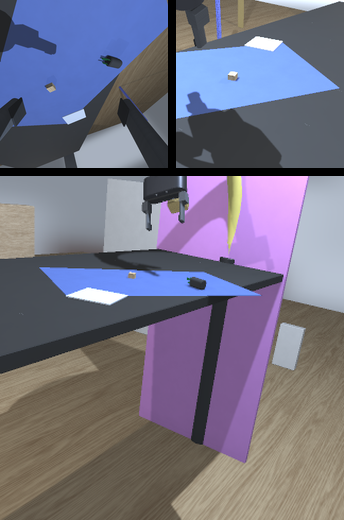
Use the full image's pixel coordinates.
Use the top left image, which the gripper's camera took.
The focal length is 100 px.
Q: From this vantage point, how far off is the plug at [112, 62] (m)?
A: 0.250 m
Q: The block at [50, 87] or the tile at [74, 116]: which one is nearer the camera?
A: The block
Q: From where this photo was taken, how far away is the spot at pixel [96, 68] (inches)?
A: 11.2 in
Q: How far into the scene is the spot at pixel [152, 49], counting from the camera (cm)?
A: 169.0 cm
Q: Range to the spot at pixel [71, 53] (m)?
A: 0.222 m
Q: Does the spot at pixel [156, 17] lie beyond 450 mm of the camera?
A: No
